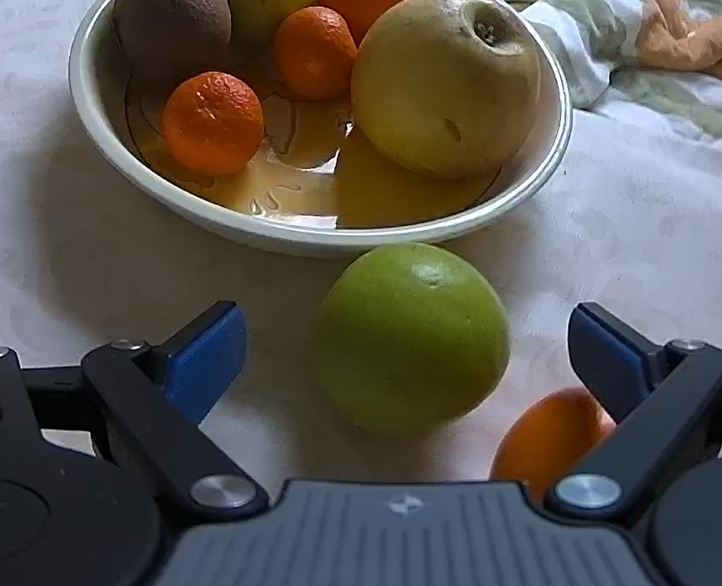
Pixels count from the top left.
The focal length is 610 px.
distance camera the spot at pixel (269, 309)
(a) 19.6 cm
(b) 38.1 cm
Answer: a
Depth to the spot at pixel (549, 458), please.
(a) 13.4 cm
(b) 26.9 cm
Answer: a
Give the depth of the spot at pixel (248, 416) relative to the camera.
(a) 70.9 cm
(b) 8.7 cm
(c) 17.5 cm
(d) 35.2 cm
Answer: c
